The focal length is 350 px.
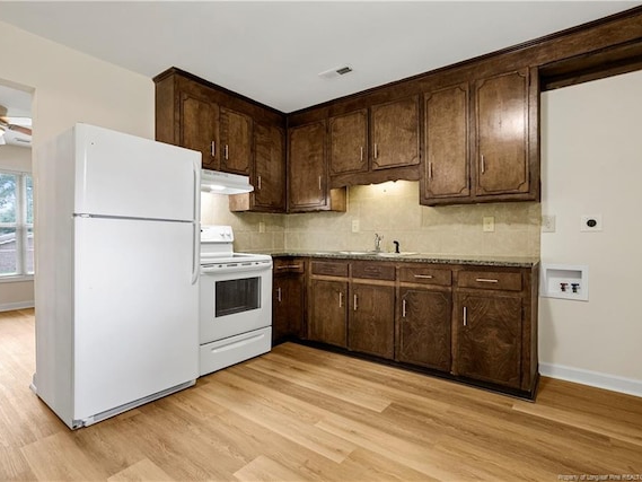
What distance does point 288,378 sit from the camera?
2641 millimetres

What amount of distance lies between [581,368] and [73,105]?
418 centimetres

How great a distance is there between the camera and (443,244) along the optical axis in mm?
3191

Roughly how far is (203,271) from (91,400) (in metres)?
1.03

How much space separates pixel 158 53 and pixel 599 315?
373cm

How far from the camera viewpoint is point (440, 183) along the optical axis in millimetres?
2907

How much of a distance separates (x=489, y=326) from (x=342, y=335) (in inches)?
48.4

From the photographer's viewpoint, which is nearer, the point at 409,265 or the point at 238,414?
the point at 238,414

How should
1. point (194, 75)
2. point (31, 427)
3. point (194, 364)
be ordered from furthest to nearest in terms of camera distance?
1. point (194, 75)
2. point (194, 364)
3. point (31, 427)

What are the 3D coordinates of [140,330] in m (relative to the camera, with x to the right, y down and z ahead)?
(-1.10, 0.54, 2.13)

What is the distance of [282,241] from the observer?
435 centimetres

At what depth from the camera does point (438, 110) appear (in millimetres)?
2911

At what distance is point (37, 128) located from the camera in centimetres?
240

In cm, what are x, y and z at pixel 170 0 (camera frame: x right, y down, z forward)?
(-87, -139, 202)

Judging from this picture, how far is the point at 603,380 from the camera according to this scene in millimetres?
2504

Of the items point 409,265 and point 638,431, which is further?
point 409,265

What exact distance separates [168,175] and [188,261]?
0.58 meters

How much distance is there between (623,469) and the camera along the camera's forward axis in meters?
1.63

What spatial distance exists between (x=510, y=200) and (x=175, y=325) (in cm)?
255

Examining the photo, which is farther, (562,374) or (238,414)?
(562,374)

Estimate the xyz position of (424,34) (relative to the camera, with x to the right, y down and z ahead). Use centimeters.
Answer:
(70, -140, 239)

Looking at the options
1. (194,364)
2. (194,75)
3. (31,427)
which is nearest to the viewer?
(31,427)

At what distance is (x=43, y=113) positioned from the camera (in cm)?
242
